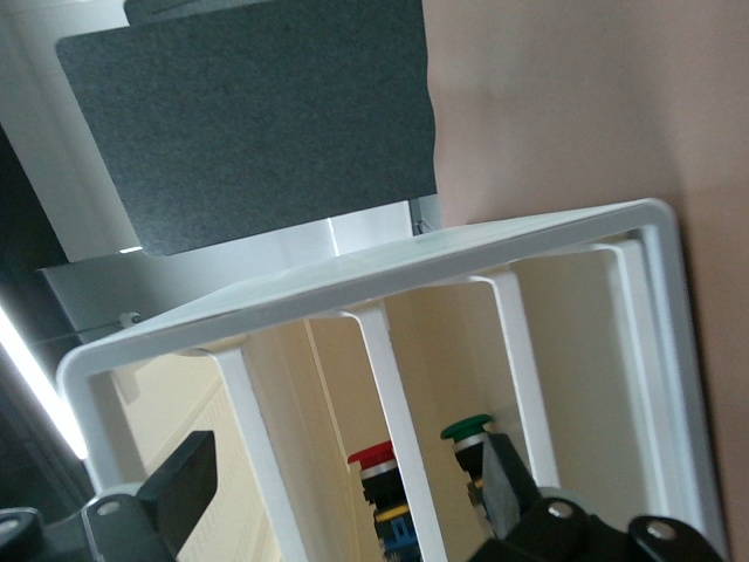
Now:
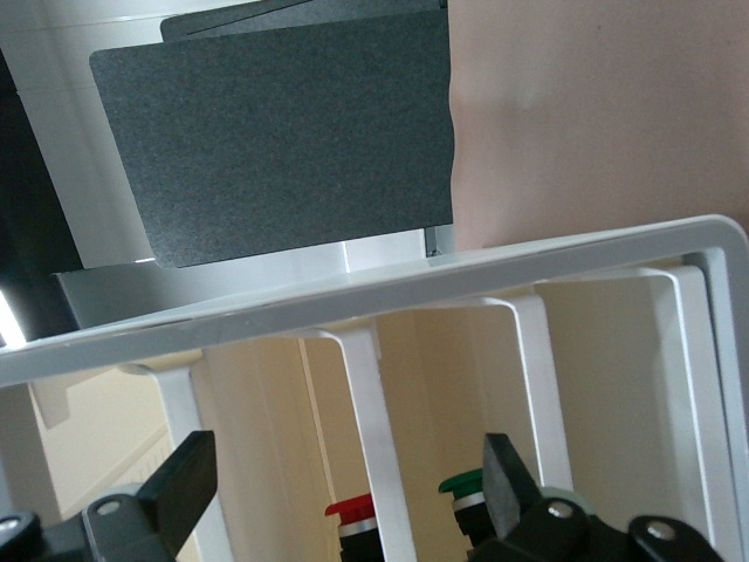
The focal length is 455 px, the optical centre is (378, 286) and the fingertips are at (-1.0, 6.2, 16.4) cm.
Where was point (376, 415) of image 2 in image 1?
[390, 375]
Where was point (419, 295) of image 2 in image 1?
[418, 278]
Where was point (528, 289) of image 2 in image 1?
[504, 267]
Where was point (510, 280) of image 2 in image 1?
[489, 261]
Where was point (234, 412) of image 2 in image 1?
[270, 382]
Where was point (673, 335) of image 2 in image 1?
[621, 298]
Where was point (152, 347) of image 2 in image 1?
[210, 334]
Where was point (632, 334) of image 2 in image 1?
[592, 296]
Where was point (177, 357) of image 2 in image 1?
[228, 340]
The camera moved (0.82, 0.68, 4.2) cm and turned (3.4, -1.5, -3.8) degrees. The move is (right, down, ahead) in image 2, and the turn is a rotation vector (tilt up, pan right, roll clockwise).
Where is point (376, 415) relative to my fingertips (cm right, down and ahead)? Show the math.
In image 1: (390, 375)
Lens distortion: small
With the camera's turn undone = (390, 375) rotated by (-3.4, 1.5, 3.8) degrees = (395, 404)
Disparity in x = 395 - 376 = 19 px
Pixels from centre = 395 - 378 = 17 px
Depth = (focal length × move right - pixels from centre × move ahead) / disparity = (455 × 0.82 - 17 × 4.2) / 19 = (373.1 - 71.4) / 19 = 301.7 / 19 = 15.9 cm
Right of the camera = (x - centre x) × depth / focal length = (376 - 378) × 15.9 / 455 = -0.1 cm
Down from the camera = (y - centre y) × depth / focal length = (415 - 286) × 15.9 / 455 = 4.5 cm
Offset = (right, down, depth) - fingertips = (-0.1, 4.5, 15.9) - (-1.0, 6.2, 16.4) = (0.9, -1.7, -0.5) cm
Would closing now pinch that exact spot? maybe
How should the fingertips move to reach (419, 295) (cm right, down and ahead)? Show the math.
In image 1: (418, 278)
Lens distortion: small
With the camera's turn undone = (418, 278) rotated by (-3.4, 1.5, 3.8) degrees = (430, 308)
Disparity in y = 308 - 295 = 13 px
Pixels from centre = 308 - 286 = 22 px
Depth = (focal length × move down - pixels from centre × move ahead) / disparity = (455 × 0.68 - 22 × 4.2) / 13 = (309.4 - 92.4) / 13 = 217 / 13 = 16.7 cm
Right of the camera = (x - centre x) × depth / focal length = (419 - 378) × 16.7 / 455 = 1.5 cm
Down from the camera = (y - centre y) × depth / focal length = (295 - 286) × 16.7 / 455 = 0.3 cm
Offset = (right, down, depth) - fingertips = (1.5, 0.3, 16.7) - (-1.0, 6.2, 16.4) = (2.5, -5.9, 0.3) cm
Would closing now pinch that exact spot? no
